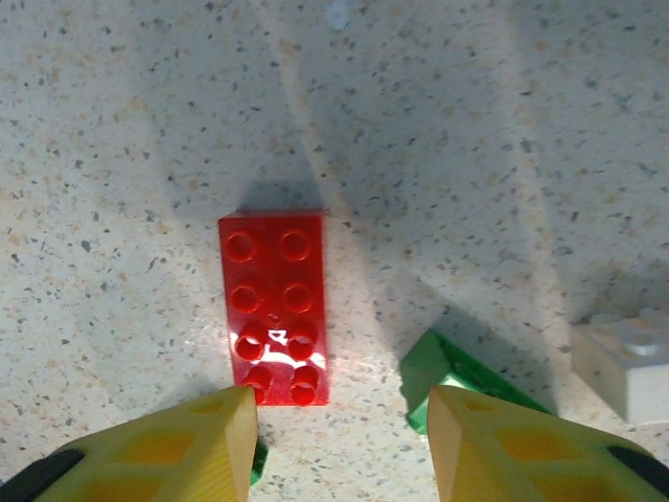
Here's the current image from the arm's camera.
If only the gripper can be moved, which way, left or right, should it go in the camera image to line up with the cream brick at pixel <625, 366>? -> Right
If the box drawn around the cream brick at pixel <625, 366> is expanded until it covers the red brick at pixel <274, 310> too, which vertical edge of the box stays where it was, the left or right one? -> Right
